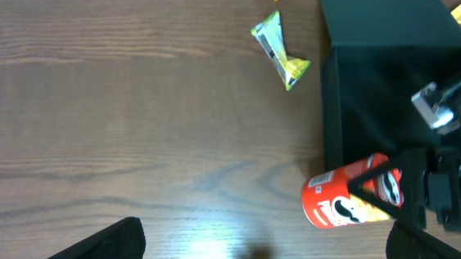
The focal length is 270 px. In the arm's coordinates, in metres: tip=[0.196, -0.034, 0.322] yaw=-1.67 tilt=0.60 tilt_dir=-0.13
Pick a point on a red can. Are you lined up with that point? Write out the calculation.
Red can: pixel (336, 208)
Where the gripper would land if lowered straight down: (257, 190)
Error right in the picture ≈ 0.089 m
Error up in the picture ≈ -0.013 m
Picture right, in the arm's axes = (cos(yaw), sin(yaw)) = (cos(-1.67), sin(-1.67)) = (-0.099, -0.995)
Picture up, in the arm's axes = (-sin(yaw), cos(yaw)) = (0.995, -0.099)
Move = error right * picture right + error up * picture up = 0.089 * (-0.099, -0.995) + (-0.013) * (0.995, -0.099) = (-0.022, -0.087) m
Target = tip + move = (0.196, -0.034) + (-0.022, -0.087) = (0.174, -0.121) m
Distance to move = sqrt((-0.022)^2 + (-0.087)^2) = 0.090 m
Lined up (within 0.02 m)? 0.090 >= 0.02, so no
